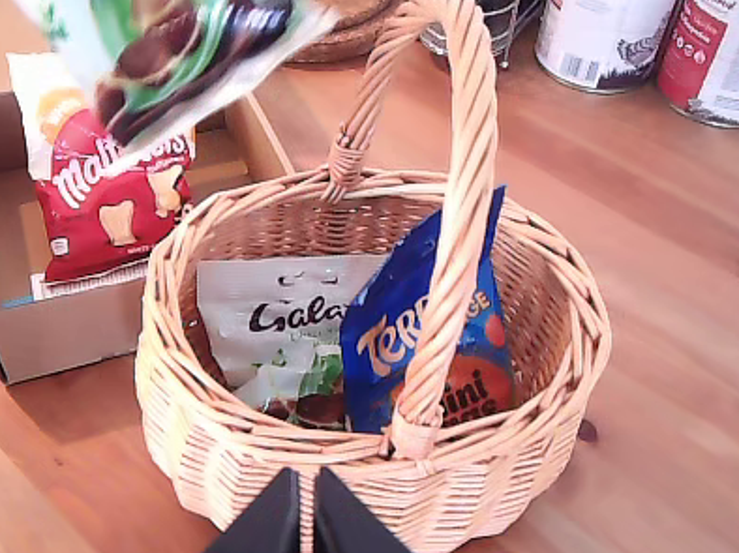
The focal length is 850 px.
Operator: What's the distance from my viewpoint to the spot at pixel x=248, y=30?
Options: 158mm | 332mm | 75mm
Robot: 332mm
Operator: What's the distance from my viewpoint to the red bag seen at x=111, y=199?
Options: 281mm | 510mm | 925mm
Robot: 510mm
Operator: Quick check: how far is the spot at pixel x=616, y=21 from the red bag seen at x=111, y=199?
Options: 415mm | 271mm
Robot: 415mm
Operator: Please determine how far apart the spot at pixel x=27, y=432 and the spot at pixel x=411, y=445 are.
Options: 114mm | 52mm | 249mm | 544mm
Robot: 249mm
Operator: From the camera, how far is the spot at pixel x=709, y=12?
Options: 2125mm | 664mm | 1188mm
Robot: 664mm
